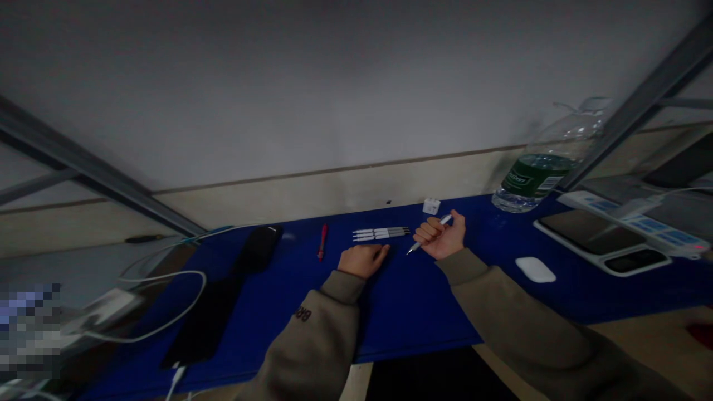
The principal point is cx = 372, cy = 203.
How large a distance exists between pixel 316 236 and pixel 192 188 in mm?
324

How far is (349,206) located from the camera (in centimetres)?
54.7

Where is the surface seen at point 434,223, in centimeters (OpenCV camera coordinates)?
(12.8, 5.6, 37.4)

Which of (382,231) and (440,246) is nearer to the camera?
(440,246)

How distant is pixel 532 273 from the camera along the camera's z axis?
1.119 feet

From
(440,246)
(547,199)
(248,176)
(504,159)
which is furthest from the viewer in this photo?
(547,199)

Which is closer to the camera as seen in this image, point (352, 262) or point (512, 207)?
point (352, 262)

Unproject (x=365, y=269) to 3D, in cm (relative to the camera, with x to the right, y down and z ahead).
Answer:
(-1.3, 16.5, 34.2)

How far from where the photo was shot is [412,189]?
53.5cm

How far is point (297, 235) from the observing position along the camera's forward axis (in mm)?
494

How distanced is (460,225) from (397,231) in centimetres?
15.7

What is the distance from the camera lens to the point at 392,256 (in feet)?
1.29

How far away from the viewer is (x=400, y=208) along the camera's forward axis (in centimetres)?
59.5

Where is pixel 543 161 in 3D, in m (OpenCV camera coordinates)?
(0.414, -0.132, 0.438)

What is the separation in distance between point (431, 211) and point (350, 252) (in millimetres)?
271

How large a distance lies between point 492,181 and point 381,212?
35.7 cm

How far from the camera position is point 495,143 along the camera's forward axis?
0.44 meters

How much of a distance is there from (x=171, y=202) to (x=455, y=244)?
26.83 inches

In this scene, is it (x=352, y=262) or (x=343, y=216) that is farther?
(x=343, y=216)

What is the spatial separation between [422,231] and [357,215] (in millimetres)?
240

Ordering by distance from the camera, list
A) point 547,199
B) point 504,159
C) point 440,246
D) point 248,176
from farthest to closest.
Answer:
point 547,199 → point 504,159 → point 248,176 → point 440,246

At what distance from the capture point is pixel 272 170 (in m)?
0.41

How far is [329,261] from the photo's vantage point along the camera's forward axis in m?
0.42
